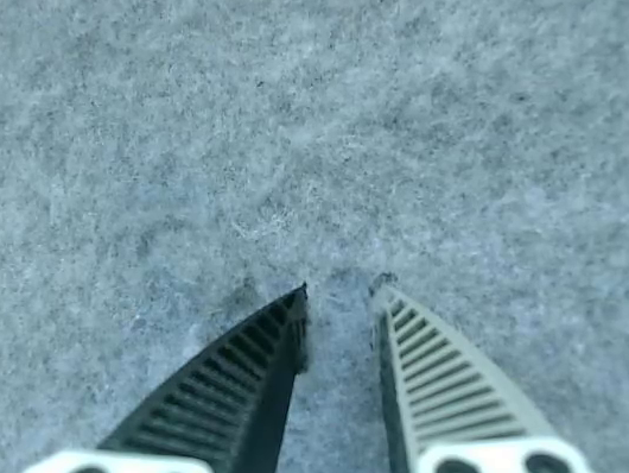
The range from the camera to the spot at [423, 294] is 12.3 cm.
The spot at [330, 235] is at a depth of 13.3 cm.
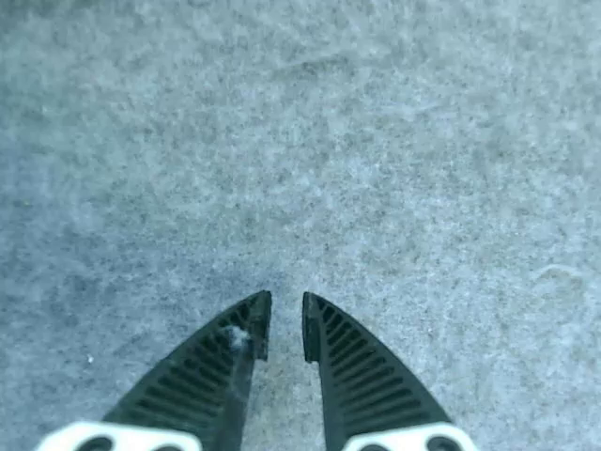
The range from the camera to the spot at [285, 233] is 15.6 cm.
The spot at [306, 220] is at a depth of 15.9 cm.
